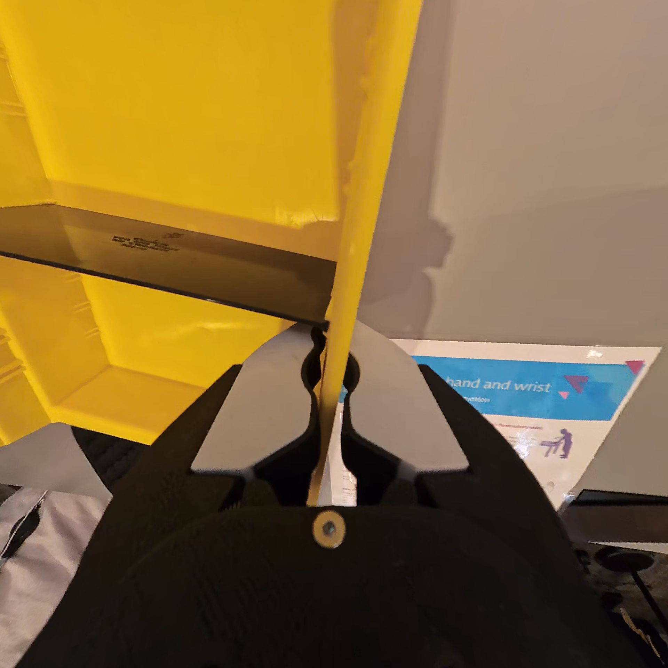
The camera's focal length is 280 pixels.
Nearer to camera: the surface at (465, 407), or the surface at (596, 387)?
The surface at (465, 407) is the nearer one.
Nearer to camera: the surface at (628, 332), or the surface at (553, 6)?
The surface at (553, 6) is the nearer one.
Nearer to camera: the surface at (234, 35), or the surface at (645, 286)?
The surface at (234, 35) is the nearer one.
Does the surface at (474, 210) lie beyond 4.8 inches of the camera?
yes
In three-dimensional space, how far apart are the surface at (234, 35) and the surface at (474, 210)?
Around 5.4 inches.
